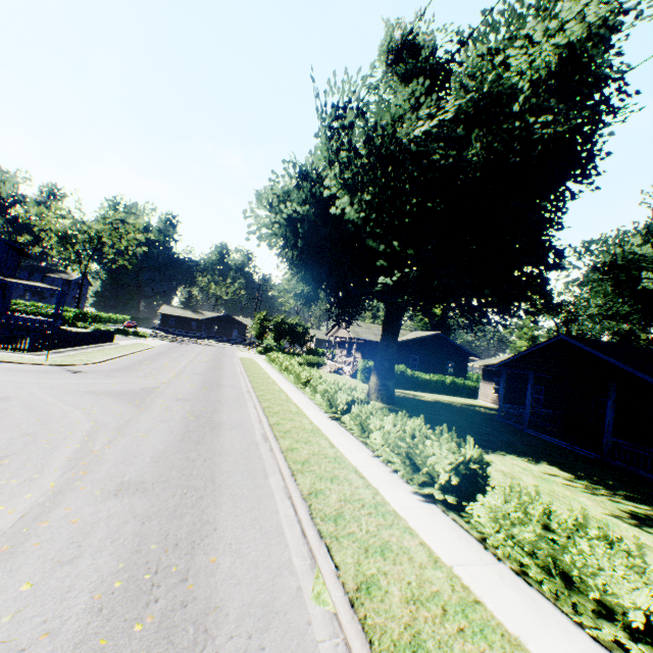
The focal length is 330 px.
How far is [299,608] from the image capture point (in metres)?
4.11

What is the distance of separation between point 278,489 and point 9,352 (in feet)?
64.9

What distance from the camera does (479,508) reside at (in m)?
6.69

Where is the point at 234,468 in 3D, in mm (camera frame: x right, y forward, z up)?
(-2237, 7910, -3448)

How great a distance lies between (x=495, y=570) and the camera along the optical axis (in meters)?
5.35

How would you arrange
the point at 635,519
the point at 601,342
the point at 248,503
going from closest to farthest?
the point at 248,503, the point at 635,519, the point at 601,342

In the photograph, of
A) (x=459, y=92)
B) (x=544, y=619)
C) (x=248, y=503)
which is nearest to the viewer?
(x=544, y=619)

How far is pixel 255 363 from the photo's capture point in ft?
112

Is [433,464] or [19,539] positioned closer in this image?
[19,539]

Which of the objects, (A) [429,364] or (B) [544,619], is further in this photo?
(A) [429,364]

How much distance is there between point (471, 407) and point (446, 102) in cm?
2231

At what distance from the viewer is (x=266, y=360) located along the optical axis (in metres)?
36.9

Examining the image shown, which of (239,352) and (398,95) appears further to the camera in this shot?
(239,352)

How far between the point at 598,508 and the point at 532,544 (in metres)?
5.95

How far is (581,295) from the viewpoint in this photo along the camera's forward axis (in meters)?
40.7

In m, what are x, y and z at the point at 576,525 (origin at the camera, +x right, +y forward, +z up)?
(4.13, 5.39, -3.29)

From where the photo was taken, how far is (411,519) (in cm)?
659

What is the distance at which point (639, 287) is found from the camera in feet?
79.3

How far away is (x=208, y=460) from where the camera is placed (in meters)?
8.13

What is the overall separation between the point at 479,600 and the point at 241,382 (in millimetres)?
18424

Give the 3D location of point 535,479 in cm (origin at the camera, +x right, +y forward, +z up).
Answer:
(691, 1082, -506)

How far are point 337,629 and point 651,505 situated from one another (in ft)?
38.6

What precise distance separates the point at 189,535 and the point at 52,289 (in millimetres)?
34173
